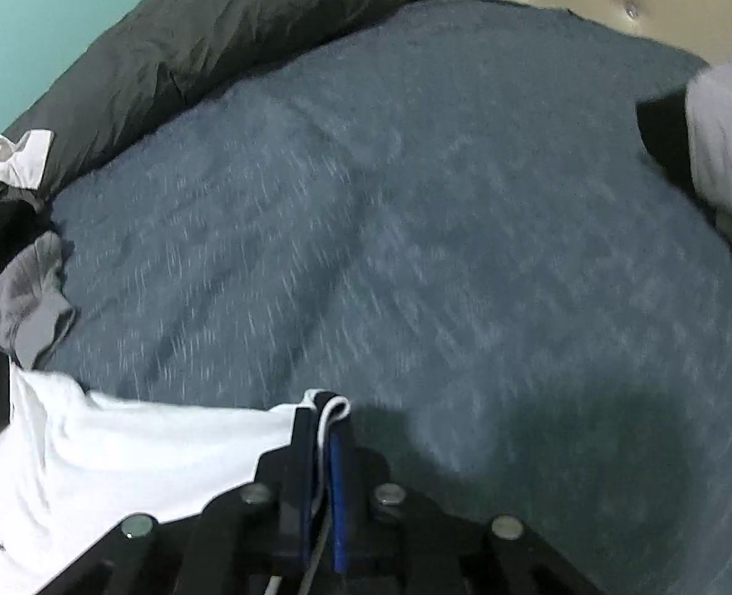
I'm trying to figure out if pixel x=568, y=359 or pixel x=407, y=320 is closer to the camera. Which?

pixel x=568, y=359

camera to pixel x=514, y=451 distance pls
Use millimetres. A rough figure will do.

roughly 119mm

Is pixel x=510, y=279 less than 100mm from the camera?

no

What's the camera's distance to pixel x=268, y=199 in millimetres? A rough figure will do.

roughly 265mm

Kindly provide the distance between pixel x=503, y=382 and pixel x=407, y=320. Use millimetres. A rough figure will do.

roughly 52mm

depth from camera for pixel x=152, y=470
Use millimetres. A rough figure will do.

roughly 137mm

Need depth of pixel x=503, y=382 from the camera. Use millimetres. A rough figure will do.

roughly 137mm

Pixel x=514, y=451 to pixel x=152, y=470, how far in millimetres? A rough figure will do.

roughly 151mm

